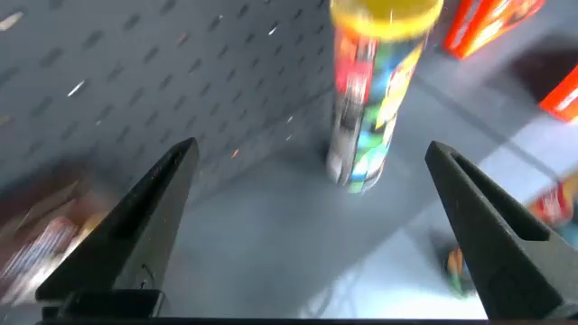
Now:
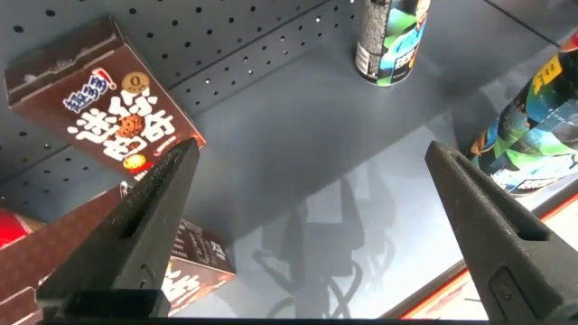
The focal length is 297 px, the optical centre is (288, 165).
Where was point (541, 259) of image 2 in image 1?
on the gripper
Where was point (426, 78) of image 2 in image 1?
[397, 180]
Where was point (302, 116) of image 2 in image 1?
[276, 224]
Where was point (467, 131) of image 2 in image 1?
[441, 237]
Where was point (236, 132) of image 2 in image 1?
[206, 244]
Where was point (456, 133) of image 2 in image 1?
[431, 240]
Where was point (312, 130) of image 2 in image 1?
[288, 241]
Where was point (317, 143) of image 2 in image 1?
[293, 257]
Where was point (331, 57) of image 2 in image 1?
[303, 157]
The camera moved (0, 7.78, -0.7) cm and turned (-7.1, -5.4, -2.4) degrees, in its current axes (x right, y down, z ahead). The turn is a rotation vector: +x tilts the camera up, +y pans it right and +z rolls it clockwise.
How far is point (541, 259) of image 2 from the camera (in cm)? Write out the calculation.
Match in image 1: it moves with the camera, so can't triangulate
Depth: about 7.1 cm
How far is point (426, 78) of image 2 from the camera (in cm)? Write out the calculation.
Match in image 1: (397, 180)
Lens distortion: small
Corrected for the turn = (397, 180) rotated by (7.1, 5.4, 2.4) degrees = (430, 148)
Parallax in y = 148 - 78 = 70 px
Pixels from centre = 148 - 165 = -17 px
Depth = (focal length * move down - pixels from centre * move ahead) / parallax = (297 * 7.78 - (-17) * (-0.7)) / 70 = (2310.66 - 11.9) / 70 = 2298.76 / 70 = 32.8 cm
